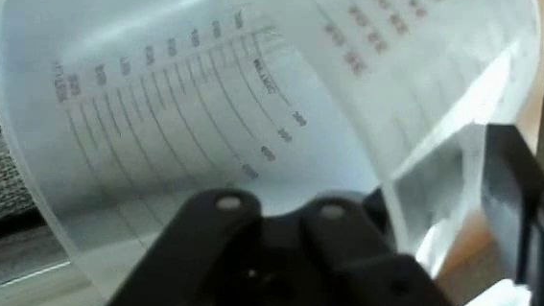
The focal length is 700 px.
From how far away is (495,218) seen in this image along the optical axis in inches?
5.65

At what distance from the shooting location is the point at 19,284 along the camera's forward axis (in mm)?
233

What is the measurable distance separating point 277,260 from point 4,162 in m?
0.141

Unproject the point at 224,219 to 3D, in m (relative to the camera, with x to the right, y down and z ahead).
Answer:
(-0.008, 0.011, 0.122)

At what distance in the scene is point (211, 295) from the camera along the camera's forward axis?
0.348 feet

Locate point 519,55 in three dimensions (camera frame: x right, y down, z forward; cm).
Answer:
(6.5, -2.6, 17.8)

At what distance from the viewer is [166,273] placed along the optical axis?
0.359ft

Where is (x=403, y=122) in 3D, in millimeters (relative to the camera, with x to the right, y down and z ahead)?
(27, -6, 144)

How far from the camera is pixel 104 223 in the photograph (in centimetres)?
23.6

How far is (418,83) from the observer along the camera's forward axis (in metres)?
0.149

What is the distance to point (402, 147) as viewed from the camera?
0.143m

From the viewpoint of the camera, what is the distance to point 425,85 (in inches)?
5.90

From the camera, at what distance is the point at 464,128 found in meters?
0.159
